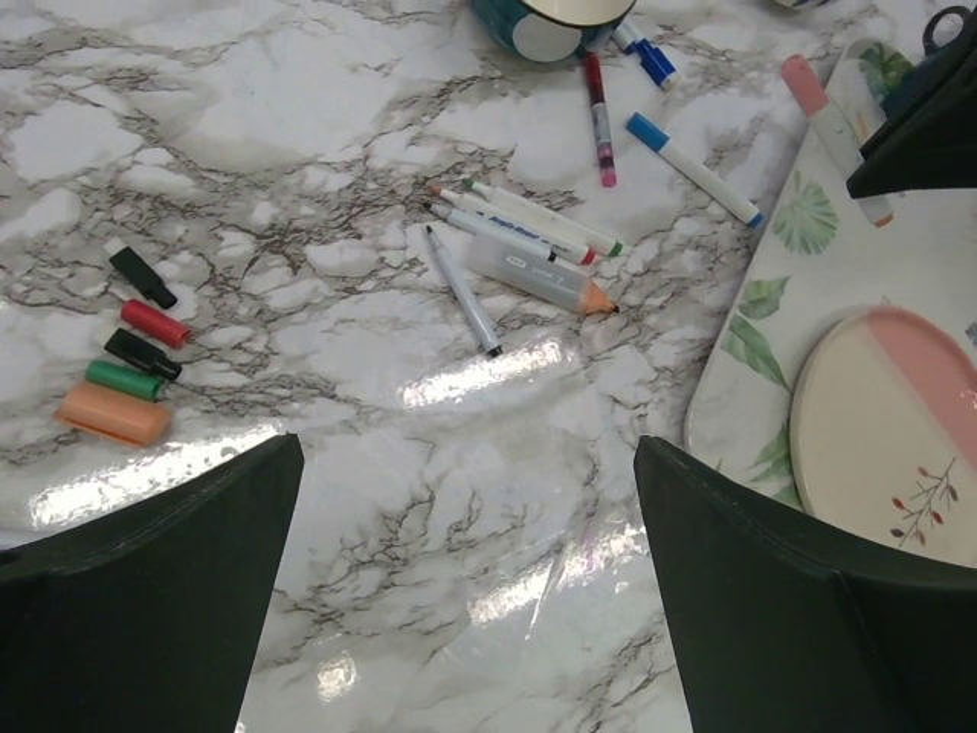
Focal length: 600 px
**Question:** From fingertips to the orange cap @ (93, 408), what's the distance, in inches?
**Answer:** 8.2 in

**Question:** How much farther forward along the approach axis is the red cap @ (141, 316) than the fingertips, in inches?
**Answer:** 4.9 in

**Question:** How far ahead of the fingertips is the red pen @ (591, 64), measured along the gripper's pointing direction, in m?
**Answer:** 0.353 m

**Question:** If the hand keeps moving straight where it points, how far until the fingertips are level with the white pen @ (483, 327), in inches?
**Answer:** 6.5 in

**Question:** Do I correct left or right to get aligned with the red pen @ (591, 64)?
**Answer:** Right

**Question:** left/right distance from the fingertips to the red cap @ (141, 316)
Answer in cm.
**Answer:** Left by 16.5 cm

